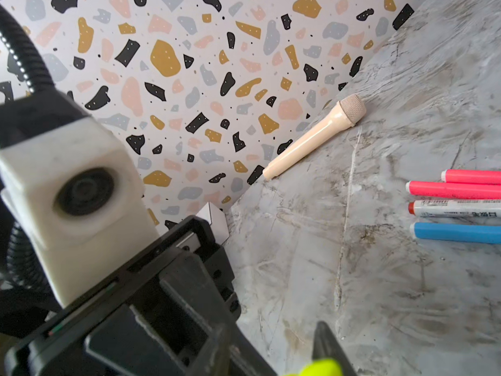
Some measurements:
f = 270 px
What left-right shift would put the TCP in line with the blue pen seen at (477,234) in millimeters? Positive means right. 185
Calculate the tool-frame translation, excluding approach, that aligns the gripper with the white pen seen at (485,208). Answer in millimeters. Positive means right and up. 196, -44
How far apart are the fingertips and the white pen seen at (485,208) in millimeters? 252
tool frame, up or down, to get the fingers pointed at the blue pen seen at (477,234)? down
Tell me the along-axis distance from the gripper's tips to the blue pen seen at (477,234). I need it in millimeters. 140
